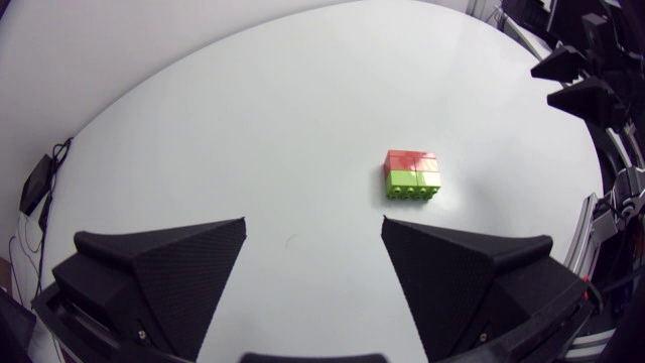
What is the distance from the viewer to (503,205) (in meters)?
0.240

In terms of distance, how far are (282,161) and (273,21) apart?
47.1 centimetres

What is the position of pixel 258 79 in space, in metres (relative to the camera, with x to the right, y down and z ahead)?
(-0.101, -0.160, 0.405)

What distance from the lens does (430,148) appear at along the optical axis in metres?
0.298

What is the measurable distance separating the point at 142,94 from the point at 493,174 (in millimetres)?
749

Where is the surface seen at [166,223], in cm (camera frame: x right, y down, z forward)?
(-20.3, 8.3, 26.7)

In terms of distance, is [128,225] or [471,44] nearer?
[128,225]

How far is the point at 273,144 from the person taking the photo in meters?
0.321

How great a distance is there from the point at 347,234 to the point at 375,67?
31.8 cm

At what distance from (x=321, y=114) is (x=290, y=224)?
0.567 ft

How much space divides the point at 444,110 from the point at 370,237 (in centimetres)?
25.3

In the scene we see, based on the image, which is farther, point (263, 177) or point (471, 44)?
point (471, 44)

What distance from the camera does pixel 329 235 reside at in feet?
0.819

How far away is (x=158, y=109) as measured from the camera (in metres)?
0.398

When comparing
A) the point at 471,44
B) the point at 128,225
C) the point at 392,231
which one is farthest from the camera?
the point at 471,44

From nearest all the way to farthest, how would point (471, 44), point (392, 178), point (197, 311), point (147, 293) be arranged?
point (147, 293) → point (197, 311) → point (392, 178) → point (471, 44)

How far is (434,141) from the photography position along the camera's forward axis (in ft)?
0.997

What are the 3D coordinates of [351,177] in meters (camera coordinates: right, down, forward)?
(0.050, 0.018, 0.285)

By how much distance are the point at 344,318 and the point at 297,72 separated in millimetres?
397

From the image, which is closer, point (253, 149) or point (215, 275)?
point (215, 275)

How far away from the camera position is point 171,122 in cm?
37.0

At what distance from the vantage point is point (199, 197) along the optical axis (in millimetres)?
286

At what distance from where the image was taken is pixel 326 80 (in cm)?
38.8
